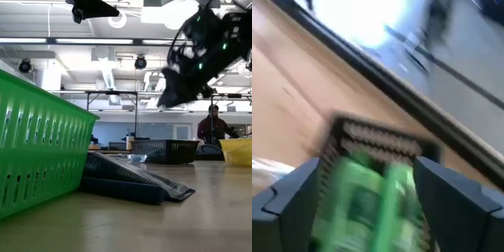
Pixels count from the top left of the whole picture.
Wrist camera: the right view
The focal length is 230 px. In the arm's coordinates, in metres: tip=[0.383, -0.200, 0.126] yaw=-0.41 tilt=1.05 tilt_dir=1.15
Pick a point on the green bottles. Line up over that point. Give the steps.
Green bottles: pixel (365, 199)
Where the gripper would land: (360, 218)
Error right in the picture ≈ 0.005 m
Error up in the picture ≈ 0.013 m
Picture right, in the arm's axes = (cos(yaw), sin(yaw)) = (cos(-0.41), sin(-0.41)) = (0.917, -0.399)
Picture up, in the arm's axes = (-sin(yaw), cos(yaw)) = (0.399, 0.917)
Move = error right × picture right + error up × picture up = 0.005 × (0.917, -0.399) + 0.013 × (0.399, 0.917) = (0.010, 0.010) m
Target = tip + move = (0.383, -0.200) + (0.010, 0.010) = (0.393, -0.190) m
Length of the move = √(0.010² + 0.010²) = 0.014 m
Lined up already (within 0.02 m)? 0.014 < 0.02, so yes
